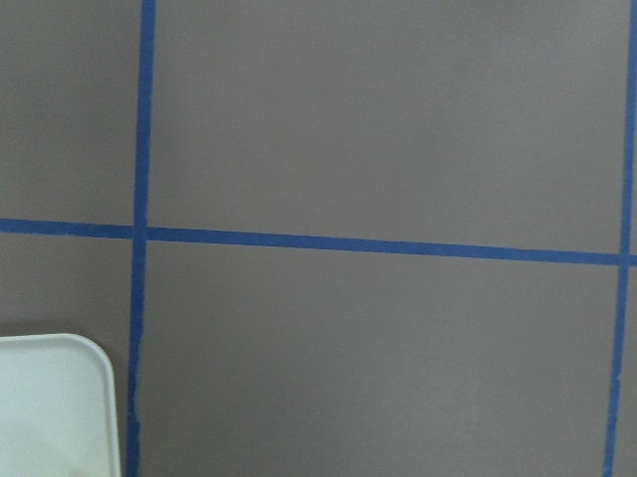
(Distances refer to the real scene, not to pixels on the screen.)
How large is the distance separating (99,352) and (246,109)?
21.2 cm

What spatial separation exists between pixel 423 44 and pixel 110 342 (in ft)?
1.091

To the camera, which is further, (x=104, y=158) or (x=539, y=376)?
(x=539, y=376)

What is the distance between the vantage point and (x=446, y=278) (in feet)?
1.235

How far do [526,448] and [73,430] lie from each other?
36.2 centimetres

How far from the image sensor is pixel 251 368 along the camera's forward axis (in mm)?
359

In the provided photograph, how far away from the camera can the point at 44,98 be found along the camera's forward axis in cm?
33.3

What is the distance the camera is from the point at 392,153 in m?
0.367

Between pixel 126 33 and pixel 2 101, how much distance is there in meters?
0.101

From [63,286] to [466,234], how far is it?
0.312 meters

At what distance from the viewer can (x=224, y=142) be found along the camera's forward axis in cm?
35.0

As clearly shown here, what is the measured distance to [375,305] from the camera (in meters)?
0.370

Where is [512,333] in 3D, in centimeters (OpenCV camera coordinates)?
(16.1, 7.7, 38.5)

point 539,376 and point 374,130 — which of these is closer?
point 374,130

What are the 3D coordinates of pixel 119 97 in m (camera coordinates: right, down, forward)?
(-0.146, -0.105, 0.339)

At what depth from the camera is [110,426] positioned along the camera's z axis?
0.345 m

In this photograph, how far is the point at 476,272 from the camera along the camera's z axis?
0.379 meters

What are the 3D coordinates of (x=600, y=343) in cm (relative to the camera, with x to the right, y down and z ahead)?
(24.1, 8.8, 39.6)

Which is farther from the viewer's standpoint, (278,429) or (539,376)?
(539,376)

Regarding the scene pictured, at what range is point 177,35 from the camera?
0.343 metres

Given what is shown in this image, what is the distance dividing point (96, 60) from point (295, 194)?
0.174 meters
